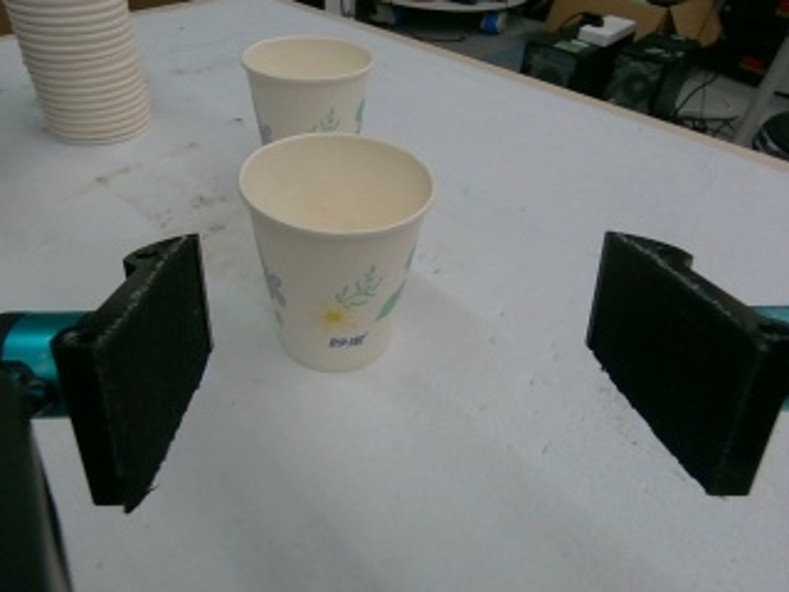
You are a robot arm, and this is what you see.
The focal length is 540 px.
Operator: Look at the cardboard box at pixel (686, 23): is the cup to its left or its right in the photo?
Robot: Left.
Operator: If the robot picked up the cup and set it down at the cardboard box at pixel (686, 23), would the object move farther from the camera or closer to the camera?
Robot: Farther.
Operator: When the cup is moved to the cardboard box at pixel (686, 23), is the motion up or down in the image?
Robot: Up.
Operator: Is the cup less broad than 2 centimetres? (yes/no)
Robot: No.
